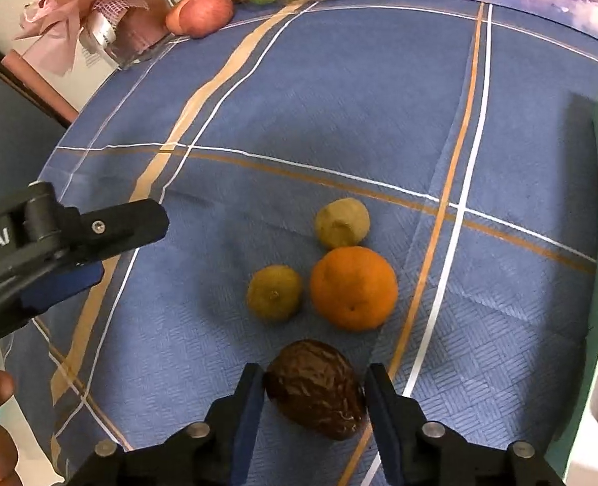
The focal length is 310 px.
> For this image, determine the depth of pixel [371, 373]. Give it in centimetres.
It's 10.2 cm away.
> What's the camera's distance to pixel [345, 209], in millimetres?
The camera is 142 mm from pixel [345, 209].
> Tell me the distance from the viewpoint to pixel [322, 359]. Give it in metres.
I'd say 0.110 m.
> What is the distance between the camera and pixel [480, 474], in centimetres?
5.2 cm or so.
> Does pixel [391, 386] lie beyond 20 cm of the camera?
No
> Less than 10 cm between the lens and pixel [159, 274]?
No
